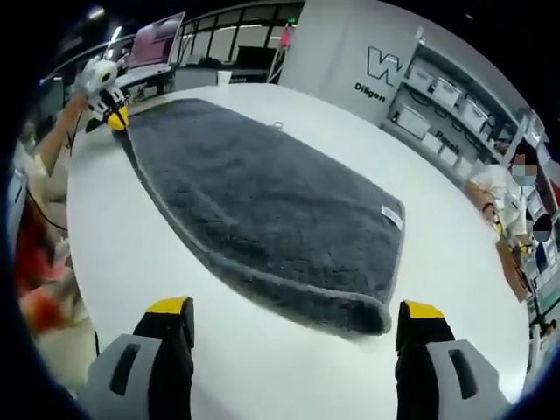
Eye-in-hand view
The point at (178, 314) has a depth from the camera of 7.4 cm.
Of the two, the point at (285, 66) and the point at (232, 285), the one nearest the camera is the point at (232, 285).
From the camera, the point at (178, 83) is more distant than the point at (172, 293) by 167.7 cm.
